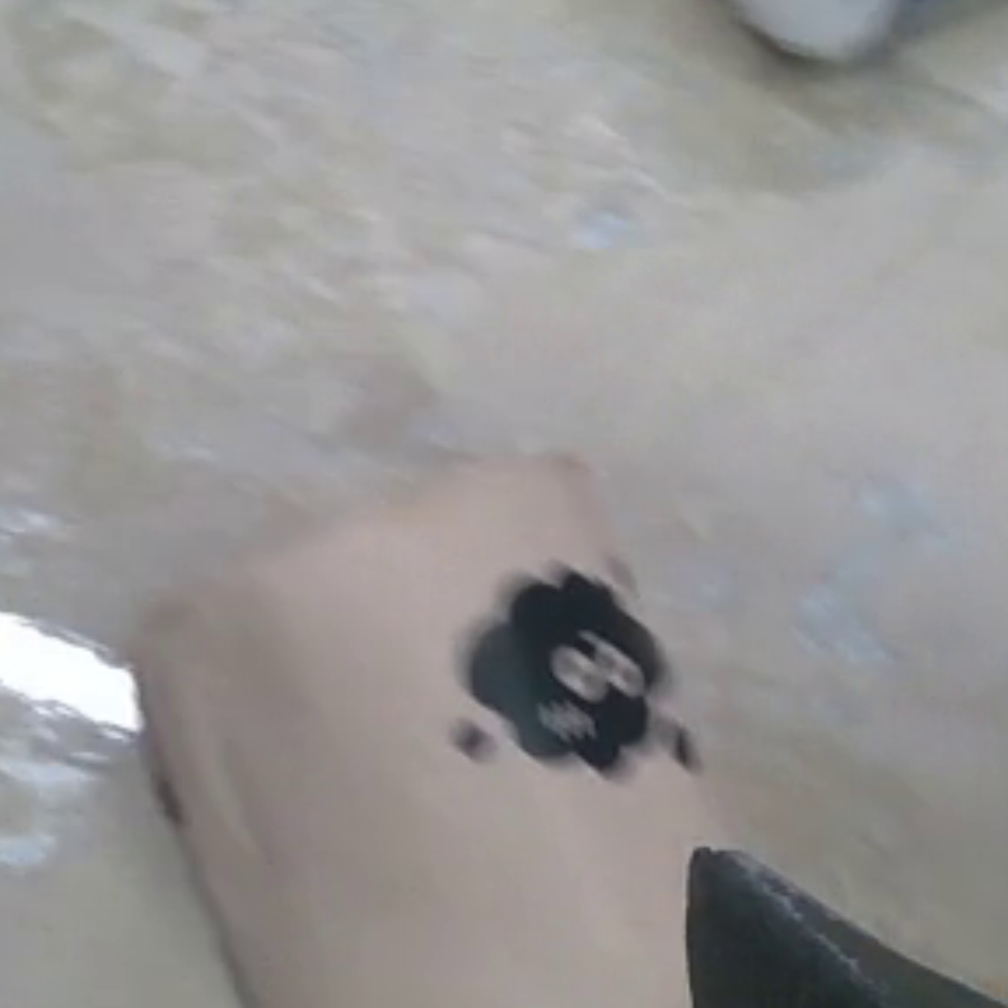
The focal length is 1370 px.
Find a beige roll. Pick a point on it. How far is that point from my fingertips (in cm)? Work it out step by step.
Where the fingertips would meet: at (321, 877), depth ≈ 14.8 cm
Beige roll: at (425, 747), depth ≈ 24.3 cm
Forward = object depth − fingertip depth = 24.3 − 14.8 = 9.5 cm
Right of the fingertips ≈ 1.3 cm
Down from the fingertips ≈ -0.7 cm
Straight-line distance = √(forward² + right² + down²) = √(9.5² + 1.3² + (-0.7)²) = 9.6 cm
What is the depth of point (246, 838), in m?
0.252
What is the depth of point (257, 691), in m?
0.247
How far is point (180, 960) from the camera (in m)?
0.326
